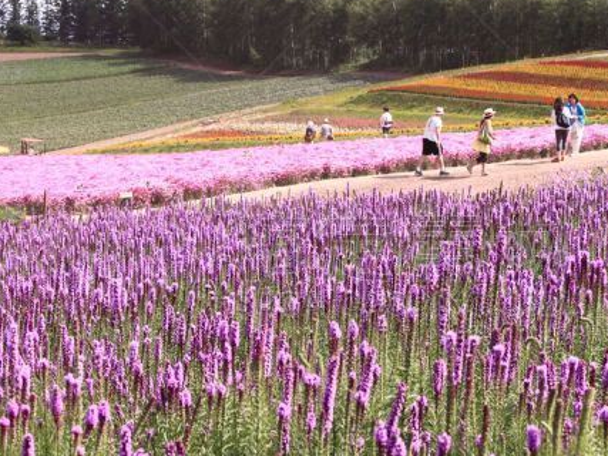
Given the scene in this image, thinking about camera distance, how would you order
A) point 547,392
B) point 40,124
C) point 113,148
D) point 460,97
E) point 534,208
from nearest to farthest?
1. point 547,392
2. point 534,208
3. point 113,148
4. point 460,97
5. point 40,124

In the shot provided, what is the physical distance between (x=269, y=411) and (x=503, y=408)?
1014 millimetres

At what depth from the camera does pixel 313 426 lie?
158 inches

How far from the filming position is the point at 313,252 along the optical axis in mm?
8511

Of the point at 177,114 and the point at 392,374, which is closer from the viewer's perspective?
the point at 392,374

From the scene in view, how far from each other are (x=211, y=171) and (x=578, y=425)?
2079 centimetres

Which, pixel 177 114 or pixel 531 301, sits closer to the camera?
pixel 531 301

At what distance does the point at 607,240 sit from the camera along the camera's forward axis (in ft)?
27.6

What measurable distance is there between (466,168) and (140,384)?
19166 millimetres

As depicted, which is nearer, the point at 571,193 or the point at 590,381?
the point at 590,381

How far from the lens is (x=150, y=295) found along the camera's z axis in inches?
296

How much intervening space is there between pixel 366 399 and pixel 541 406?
68cm

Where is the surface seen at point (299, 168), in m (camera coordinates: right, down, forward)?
(-0.09, -1.30, 23.79)

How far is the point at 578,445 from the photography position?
11.6 feet

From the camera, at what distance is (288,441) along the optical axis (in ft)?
12.2

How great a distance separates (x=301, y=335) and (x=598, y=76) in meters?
55.0

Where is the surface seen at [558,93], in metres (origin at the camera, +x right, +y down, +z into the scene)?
(13.11, -6.95, 54.64)

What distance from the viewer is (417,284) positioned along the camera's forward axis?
688cm

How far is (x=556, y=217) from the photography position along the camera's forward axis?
34.5 feet

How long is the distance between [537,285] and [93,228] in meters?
6.68

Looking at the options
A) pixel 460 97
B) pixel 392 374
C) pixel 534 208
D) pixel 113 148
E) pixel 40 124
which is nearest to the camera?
pixel 392 374

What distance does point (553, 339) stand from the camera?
5.74 metres

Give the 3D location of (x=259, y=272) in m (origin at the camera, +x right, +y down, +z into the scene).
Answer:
(-0.34, 0.35, 8.43)
